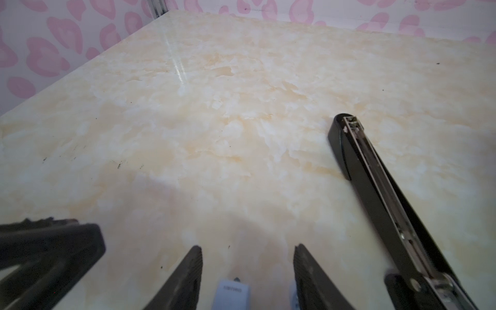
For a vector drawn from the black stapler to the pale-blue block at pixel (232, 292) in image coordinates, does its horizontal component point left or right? left
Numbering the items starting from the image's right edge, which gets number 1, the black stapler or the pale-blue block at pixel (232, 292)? the black stapler
